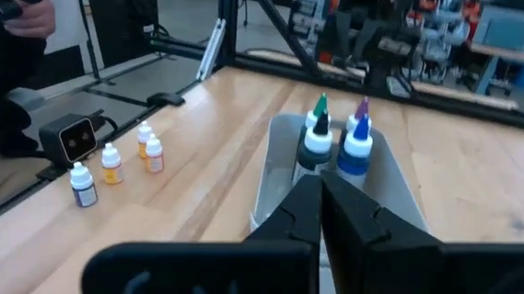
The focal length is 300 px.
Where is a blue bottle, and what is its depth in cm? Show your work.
Position in the image: (354, 161)
Edges: (341, 146), (370, 153)
Size in the image = √((370 − 341)² + (153 − 146)²) = 30 px
Actual size ≈ 2.9 cm
Distance = focal length × actual size / size in the image = 300 × 2.9 / 30 = 29.0 cm
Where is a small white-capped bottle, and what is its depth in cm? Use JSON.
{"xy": [111, 159], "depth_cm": 32.0}
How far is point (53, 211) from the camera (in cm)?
29.1
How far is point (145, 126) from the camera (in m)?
0.37
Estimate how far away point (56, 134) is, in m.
0.32
